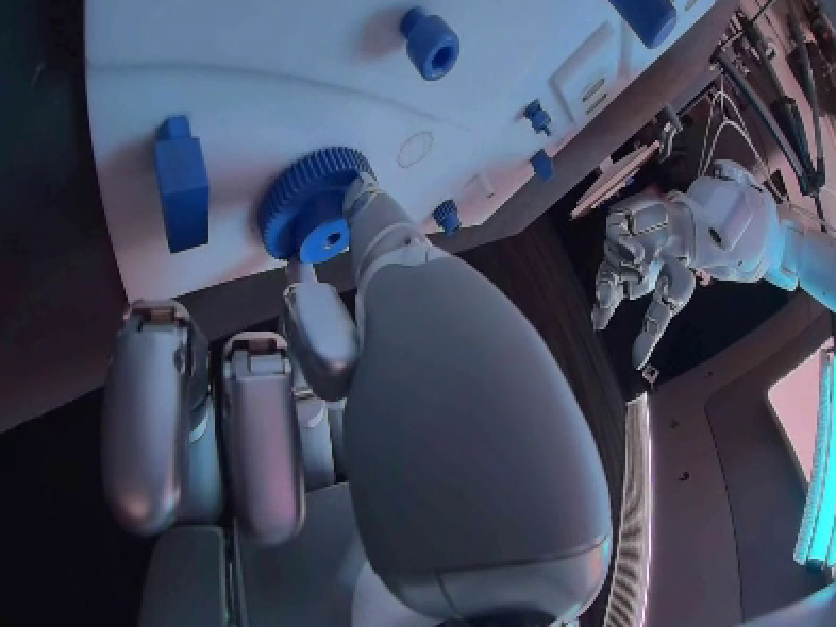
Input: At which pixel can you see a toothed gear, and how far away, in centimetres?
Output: (313, 205), 11.9 cm
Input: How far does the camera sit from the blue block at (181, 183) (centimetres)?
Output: 5.7
